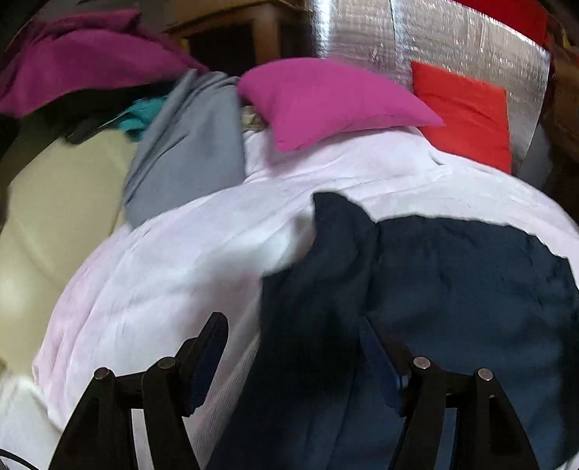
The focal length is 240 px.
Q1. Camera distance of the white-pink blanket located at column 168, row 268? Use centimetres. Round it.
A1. 29 centimetres.

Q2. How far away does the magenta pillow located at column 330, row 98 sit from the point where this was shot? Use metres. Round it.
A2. 0.35 metres.

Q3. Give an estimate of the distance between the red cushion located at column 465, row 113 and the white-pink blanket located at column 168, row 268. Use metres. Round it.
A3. 0.89 metres.

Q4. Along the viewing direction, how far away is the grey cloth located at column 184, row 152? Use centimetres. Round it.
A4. 41 centimetres.

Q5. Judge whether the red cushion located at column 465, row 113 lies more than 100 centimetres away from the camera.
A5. Nope.

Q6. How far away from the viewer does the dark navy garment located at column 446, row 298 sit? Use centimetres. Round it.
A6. 17 centimetres.

